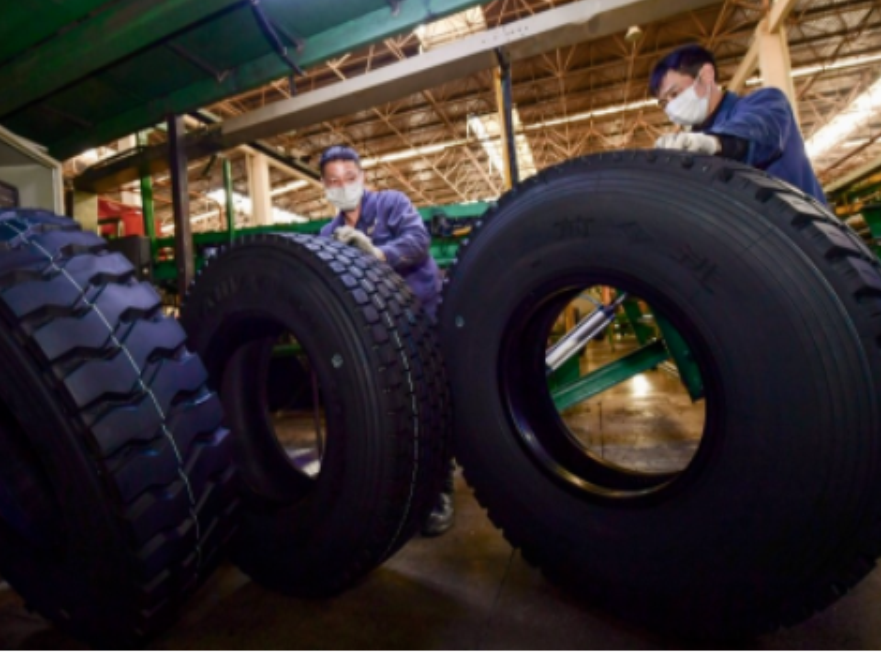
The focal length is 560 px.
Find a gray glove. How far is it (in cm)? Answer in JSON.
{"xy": [690, 143], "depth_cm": 142.3}
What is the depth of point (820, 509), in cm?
106.1
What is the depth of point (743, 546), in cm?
112.1
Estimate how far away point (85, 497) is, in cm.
113.1
